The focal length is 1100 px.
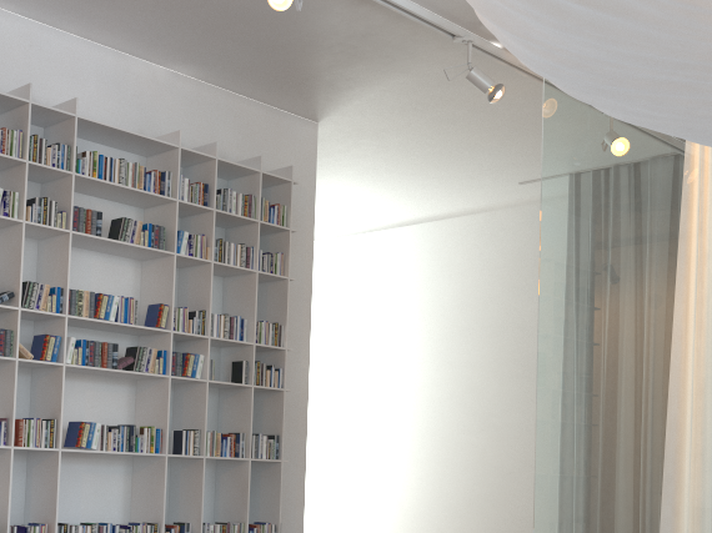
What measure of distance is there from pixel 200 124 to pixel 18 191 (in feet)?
3.85

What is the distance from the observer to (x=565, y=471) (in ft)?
9.32

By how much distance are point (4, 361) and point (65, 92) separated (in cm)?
119

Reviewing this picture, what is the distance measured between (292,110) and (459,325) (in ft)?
7.58

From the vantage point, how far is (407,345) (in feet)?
24.7

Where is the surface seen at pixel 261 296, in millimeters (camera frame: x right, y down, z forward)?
(-445, 142, 5213)

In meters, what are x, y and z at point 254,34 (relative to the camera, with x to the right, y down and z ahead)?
(-0.42, -0.93, 4.62)

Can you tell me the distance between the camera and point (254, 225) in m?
5.03

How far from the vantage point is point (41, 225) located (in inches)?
164

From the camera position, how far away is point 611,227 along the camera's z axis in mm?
2880

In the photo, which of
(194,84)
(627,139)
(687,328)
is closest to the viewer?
(687,328)

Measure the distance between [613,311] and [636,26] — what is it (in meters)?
1.70

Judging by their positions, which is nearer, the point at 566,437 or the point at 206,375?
the point at 566,437

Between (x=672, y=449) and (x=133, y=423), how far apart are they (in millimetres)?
2621

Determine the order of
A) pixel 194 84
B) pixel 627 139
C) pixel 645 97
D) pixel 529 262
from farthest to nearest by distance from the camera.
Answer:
pixel 529 262
pixel 194 84
pixel 627 139
pixel 645 97

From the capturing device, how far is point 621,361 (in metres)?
2.79

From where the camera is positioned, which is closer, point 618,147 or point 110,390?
point 618,147

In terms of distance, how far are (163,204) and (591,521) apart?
2.58 m

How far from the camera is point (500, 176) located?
21.7 feet

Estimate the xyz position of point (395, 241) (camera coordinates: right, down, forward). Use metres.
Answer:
(0.27, -0.17, 7.77)

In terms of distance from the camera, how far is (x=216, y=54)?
4.83 m

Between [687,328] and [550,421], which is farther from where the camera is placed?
[550,421]

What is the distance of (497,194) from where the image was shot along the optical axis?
6988 mm
